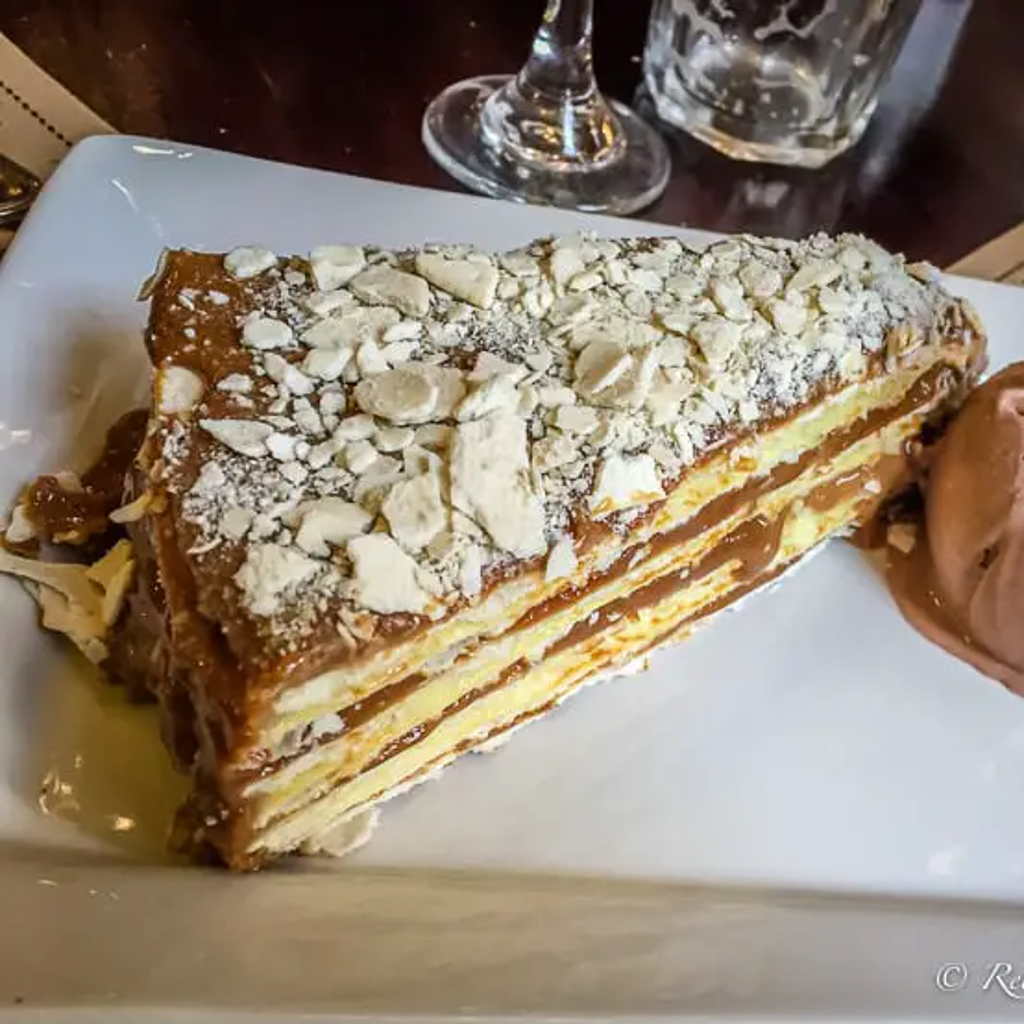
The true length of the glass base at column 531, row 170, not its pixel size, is 5.7 cm.
